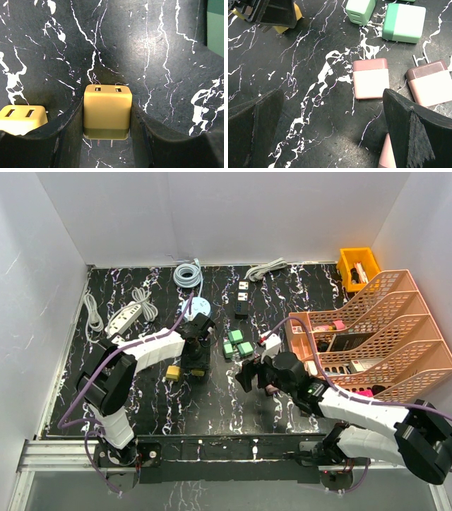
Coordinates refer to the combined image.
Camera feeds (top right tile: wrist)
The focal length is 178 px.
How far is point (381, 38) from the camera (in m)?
0.239
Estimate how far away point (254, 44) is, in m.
0.284
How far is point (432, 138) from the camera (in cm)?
7.2
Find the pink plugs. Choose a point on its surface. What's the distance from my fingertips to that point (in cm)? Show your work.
Where the fingertips would meet: pixel (331, 92), depth ≈ 14.9 cm
Pink plugs: pixel (371, 78), depth ≈ 20.4 cm
Forward = object depth − fingertip depth = 20.4 − 14.9 = 5.5 cm
Right of the fingertips ≈ 4.2 cm
Down from the fingertips ≈ -0.9 cm
Total distance = √(forward² + right² + down²) = √(5.5² + 4.2² + (-0.9)²) = 7.0 cm
